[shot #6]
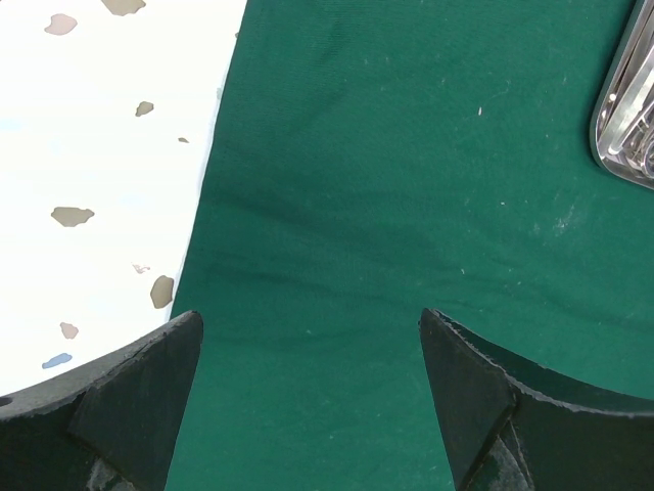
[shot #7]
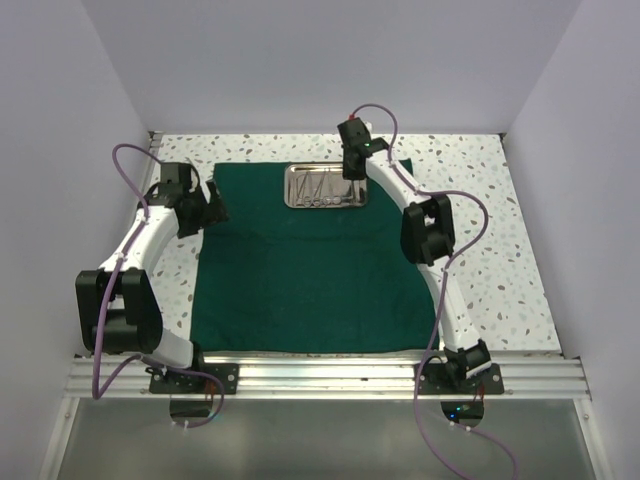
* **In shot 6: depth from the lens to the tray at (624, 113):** 26 centimetres.
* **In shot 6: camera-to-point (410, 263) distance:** 26 centimetres.
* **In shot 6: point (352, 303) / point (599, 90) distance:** 21 centimetres.
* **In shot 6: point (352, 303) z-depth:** 26 centimetres.
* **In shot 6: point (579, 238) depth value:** 29 centimetres.
